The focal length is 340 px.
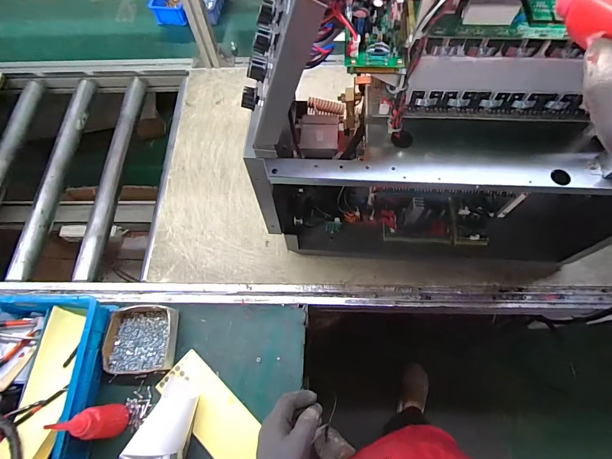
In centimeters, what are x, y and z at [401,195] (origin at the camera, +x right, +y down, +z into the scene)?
(17.9, -6.4, 64.6)

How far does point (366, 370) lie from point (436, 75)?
1088 millimetres

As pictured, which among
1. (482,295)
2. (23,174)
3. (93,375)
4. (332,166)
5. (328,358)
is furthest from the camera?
(328,358)

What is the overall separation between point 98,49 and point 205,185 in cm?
69.4

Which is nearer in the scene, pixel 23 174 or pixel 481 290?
pixel 481 290

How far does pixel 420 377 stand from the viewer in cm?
124.2

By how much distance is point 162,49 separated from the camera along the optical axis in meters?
1.107

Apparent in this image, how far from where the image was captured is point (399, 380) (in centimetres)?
124.2

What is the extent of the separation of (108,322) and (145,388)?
132mm

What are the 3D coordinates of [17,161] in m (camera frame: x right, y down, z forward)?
(-0.770, -0.180, 0.914)

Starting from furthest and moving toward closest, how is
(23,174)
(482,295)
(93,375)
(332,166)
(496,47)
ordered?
(23,174) > (482,295) > (93,375) > (332,166) > (496,47)

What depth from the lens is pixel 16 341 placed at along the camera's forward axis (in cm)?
58.5

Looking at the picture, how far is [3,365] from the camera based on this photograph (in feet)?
1.834

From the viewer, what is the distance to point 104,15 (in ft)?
3.525

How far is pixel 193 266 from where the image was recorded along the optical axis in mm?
700

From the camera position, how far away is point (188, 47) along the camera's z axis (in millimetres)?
1109

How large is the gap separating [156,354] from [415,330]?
0.967 metres

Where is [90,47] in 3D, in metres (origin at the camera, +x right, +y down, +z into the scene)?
(-0.671, -0.567, 1.068)

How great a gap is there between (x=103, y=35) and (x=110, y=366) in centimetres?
100.7

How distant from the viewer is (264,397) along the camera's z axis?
581 millimetres

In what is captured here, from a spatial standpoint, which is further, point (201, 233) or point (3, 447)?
point (201, 233)

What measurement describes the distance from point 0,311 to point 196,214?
1.229 feet
